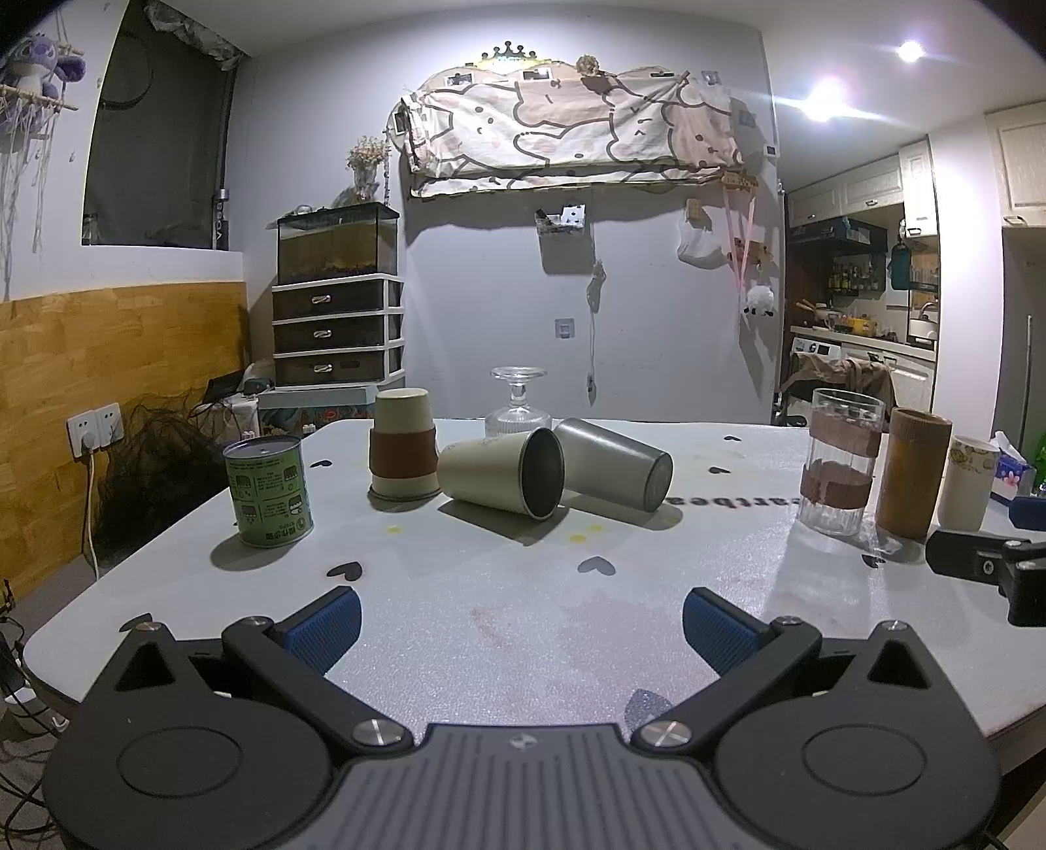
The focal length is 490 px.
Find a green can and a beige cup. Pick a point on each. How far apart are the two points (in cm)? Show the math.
Green can: at (267, 473), depth ≈ 36.3 cm
Beige cup: at (514, 473), depth ≈ 40.3 cm
Gap in the image plane ≈ 20.3 cm
Depth gap = 40.3 - 36.3 = 4.0 cm
Distance = √(gap in the image plane² + depth gap²) = √(20.3² + 4.0²) = 20.7 cm
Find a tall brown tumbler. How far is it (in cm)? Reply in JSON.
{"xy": [916, 452], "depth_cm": 35.2}
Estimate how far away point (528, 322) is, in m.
1.319
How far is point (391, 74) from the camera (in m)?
1.067
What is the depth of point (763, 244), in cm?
117.2
